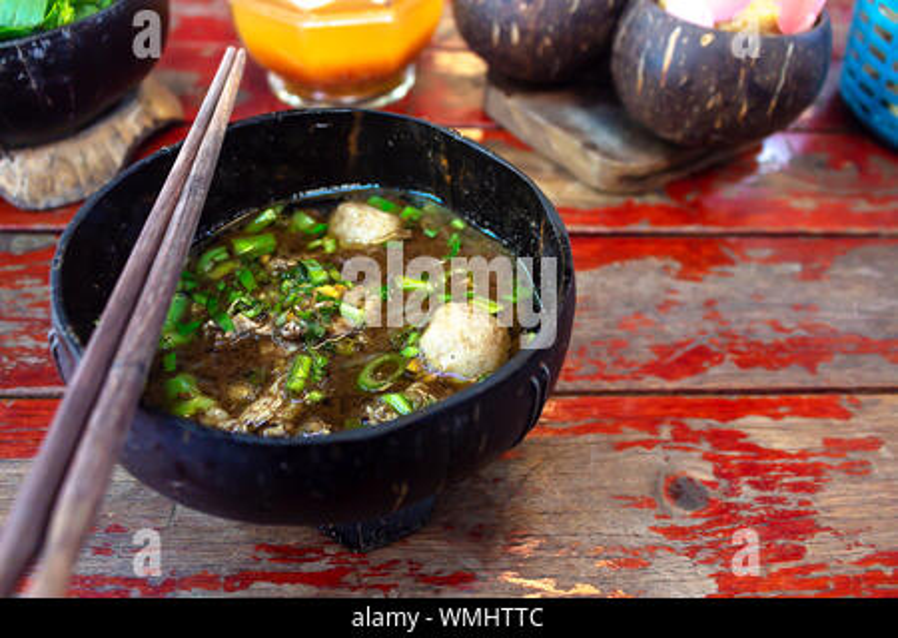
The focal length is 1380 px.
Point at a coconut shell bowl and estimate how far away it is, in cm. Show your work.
Pixel: (340, 461)
Endpoints: (52, 314), (567, 333)
Span in the image = sqrt((567 - 52)**2 + (333 - 314)**2) = 515 px
Real span ~ 12.8 cm
Distance from the camera = focal length * real span / span in the image = 1380 * 12.8 / 515 = 34.3 cm
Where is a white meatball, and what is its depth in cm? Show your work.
Pixel: (463, 341)
Endpoints: (422, 335), (507, 347)
Span in the image = sqrt((507 - 422)**2 + (347 - 335)**2) = 86 px
Real span ~ 2.4 cm
Distance from the camera = focal length * real span / span in the image = 1380 * 2.4 / 86 = 38.5 cm
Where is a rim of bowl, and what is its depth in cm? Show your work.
Pixel: (342, 435)
Endpoints: (50, 288), (569, 288)
Span in the image = 569 - 50 = 519 px
Real span ~ 12.5 cm
Distance from the camera = focal length * real span / span in the image = 1380 * 12.5 / 519 = 33.2 cm
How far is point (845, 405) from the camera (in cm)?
43.6
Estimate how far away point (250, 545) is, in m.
0.383
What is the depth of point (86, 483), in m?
0.289
